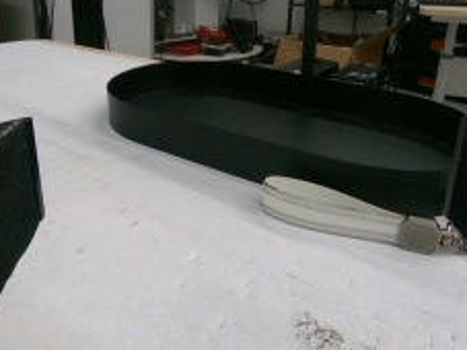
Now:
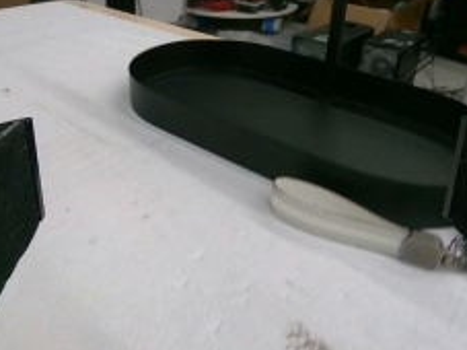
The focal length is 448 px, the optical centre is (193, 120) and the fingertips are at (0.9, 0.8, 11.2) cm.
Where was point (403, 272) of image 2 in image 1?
[404, 257]
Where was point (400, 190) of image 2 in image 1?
[390, 179]
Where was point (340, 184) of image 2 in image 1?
[331, 179]
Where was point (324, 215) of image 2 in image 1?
[318, 207]
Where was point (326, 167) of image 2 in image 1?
[315, 163]
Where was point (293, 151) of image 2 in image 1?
[281, 150]
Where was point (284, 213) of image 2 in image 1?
[278, 210]
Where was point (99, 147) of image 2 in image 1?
[80, 163]
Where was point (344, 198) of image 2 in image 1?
[337, 191]
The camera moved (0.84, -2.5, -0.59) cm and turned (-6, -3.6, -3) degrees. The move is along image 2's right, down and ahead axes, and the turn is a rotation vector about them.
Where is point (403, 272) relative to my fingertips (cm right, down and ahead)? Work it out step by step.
Same point in image 1: (404, 257)
Lens distortion: small
With the camera's turn undone = (404, 257) rotated by (6, 3.6, 3) degrees = (427, 222)
Parallax in y = 222 - 272 = -50 px
Pixels from centre = 222 - 120 = 102 px
Depth = (focal length * move down - pixels from centre * move ahead) / parallax = (448 * (-2.5) - 102 * (-0.59)) / (-50) = (-1120 - (-60.18)) / (-50) = -1059.82 / (-50) = 21.2 cm
Right of the camera = (x - centre x) * depth / focal length = (403 - 193) * 21.2 / 448 = 9.9 cm
Down from the camera = (y - centre y) * depth / focal length = (272 - 120) * 21.2 / 448 = 7.2 cm
Offset = (right, down, depth) - fingertips = (9.9, 7.2, 21.2) - (0.9, 0.8, 11.2) = (9.0, 6.4, 10.0) cm
Is that point where the fingertips would close? no
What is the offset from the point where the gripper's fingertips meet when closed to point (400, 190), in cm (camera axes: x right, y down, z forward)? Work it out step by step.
Same point in image 1: (390, 179)
Lens distortion: small
With the camera's turn undone = (390, 179) rotated by (6, 3.6, 3) degrees = (420, 144)
Parallax in y = 144 - 190 = -46 px
Pixels from centre = 144 - 120 = 24 px
Depth = (focal length * move down - pixels from centre * move ahead) / parallax = (448 * (-2.5) - 24 * (-0.59)) / (-46) = (-1120 - (-14.16)) / (-46) = -1105.84 / (-46) = 24.0 cm
Right of the camera = (x - centre x) * depth / focal length = (400 - 193) * 24.0 / 448 = 11.1 cm
Down from the camera = (y - centre y) * depth / focal length = (190 - 120) * 24.0 / 448 = 3.8 cm
Offset = (right, down, depth) - fingertips = (11.1, 3.8, 24.0) - (0.9, 0.8, 11.2) = (10.2, 3.0, 12.8) cm
Is that point where the fingertips would close? no
